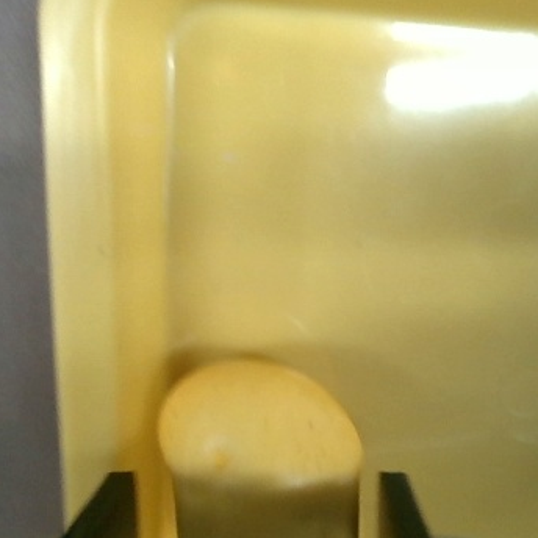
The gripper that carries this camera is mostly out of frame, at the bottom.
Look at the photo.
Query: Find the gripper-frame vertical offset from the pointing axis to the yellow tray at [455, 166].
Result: Move the gripper 99 millimetres up.
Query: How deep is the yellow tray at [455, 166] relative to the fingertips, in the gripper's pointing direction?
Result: Around 18 millimetres to go.
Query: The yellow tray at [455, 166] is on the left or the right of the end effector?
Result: The answer is right.
